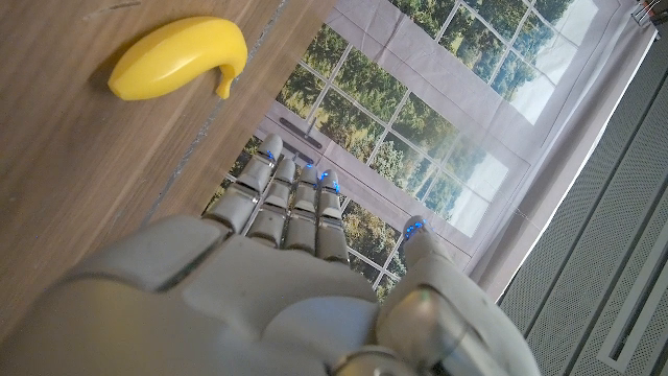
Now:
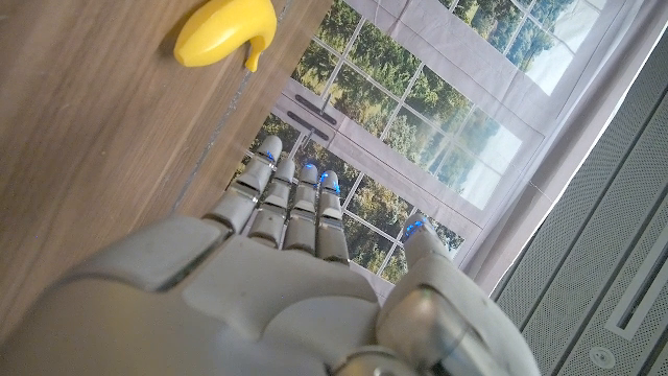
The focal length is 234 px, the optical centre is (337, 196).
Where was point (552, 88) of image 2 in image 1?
[536, 118]
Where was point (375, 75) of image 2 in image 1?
[361, 100]
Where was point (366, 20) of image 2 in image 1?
[353, 47]
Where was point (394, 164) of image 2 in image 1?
[380, 189]
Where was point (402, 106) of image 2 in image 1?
[389, 131]
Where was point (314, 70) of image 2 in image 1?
[300, 94]
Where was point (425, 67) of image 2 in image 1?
[411, 94]
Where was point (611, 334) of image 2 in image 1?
[603, 366]
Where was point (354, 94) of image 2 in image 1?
[340, 118]
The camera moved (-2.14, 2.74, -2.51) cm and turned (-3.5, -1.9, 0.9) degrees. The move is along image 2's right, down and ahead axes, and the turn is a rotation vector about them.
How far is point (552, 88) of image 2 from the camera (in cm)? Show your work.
Same point in image 1: (536, 118)
Lens distortion: small, but non-square pixels can throw off triangulation
Estimated depth: about 71.9 cm
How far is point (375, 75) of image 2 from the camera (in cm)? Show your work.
Same point in image 1: (361, 100)
Lens distortion: small, but non-square pixels can throw off triangulation
Estimated depth: about 65.2 cm
